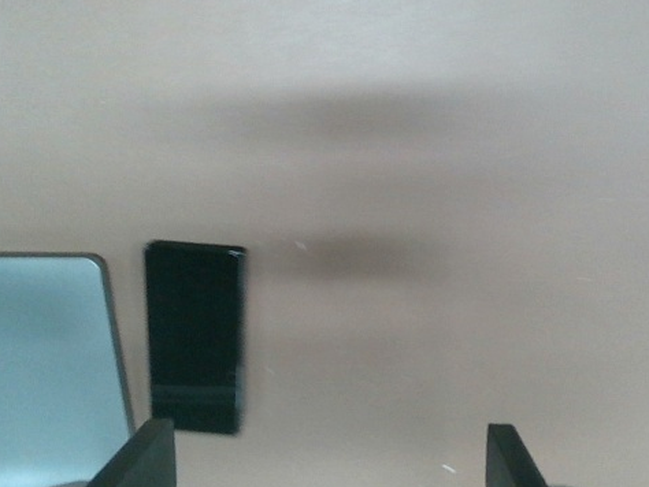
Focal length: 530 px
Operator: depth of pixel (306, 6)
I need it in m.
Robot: 0.335 m
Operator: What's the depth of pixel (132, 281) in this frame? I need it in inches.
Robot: 16.0 in
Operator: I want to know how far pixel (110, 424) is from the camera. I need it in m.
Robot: 0.443 m
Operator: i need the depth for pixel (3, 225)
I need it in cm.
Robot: 39.7 cm
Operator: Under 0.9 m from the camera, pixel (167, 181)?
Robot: Yes
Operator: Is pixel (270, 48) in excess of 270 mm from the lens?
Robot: Yes
